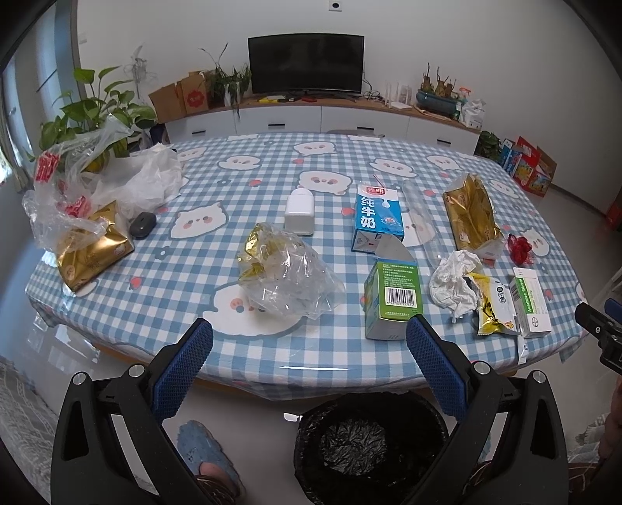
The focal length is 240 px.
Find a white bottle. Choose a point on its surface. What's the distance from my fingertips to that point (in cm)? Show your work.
Where the fingertips would meet: pixel (308, 317), depth ≈ 13.1 cm
White bottle: pixel (299, 210), depth ≈ 31.8 cm
Forward = object depth − fingertip depth = 31.8 − 13.1 = 18.7 cm
Right of the fingertips ≈ -1.2 cm
Down from the fingertips ≈ -9.5 cm
Total distance = √(forward² + right² + down²) = √(18.7² + (-1.2)² + (-9.5)²) = 21.0 cm
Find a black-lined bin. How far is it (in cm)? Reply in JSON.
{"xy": [369, 443], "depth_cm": 48.3}
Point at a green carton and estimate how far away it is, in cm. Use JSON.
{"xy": [393, 299], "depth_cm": 21.8}
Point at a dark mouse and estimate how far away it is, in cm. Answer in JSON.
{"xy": [142, 225], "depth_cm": 33.7}
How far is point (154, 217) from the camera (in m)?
0.361
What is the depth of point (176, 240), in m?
0.341
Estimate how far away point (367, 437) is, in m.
0.496
